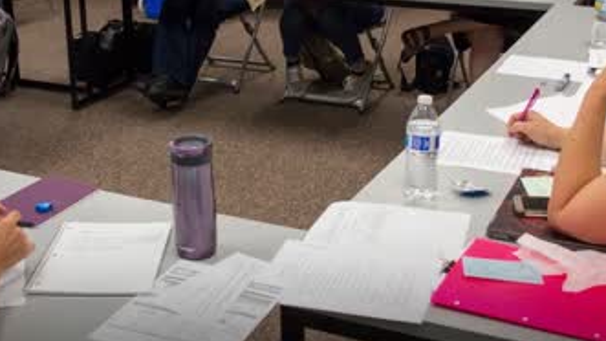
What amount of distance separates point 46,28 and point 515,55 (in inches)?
160

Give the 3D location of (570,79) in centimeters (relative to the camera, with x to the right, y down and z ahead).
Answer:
(75, -26, 273)

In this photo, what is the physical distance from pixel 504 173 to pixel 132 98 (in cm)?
314

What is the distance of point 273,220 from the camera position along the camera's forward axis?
3409 millimetres

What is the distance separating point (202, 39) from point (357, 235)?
3.14 m

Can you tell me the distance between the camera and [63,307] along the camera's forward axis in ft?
4.93

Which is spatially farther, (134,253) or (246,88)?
(246,88)

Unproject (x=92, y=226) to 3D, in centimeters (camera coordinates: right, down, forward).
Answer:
(-39, 10, 177)

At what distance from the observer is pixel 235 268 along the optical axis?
1.62 metres

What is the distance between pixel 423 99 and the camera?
1.98m

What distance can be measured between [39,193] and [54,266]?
1.08 ft

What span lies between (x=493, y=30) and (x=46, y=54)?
276 centimetres

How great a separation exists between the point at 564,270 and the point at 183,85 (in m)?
3.29

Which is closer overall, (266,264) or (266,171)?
(266,264)

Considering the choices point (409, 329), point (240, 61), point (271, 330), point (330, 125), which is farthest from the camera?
point (240, 61)

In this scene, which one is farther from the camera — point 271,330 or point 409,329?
point 271,330

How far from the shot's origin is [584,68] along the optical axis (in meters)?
2.84

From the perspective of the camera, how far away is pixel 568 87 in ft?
8.72

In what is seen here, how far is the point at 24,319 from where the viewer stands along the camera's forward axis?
1466mm

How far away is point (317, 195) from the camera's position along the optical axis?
11.9 feet

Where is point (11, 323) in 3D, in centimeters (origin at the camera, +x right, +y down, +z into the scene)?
(-44, 23, 145)

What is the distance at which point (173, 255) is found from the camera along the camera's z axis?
5.45 ft

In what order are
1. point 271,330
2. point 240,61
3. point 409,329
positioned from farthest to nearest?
point 240,61 → point 271,330 → point 409,329
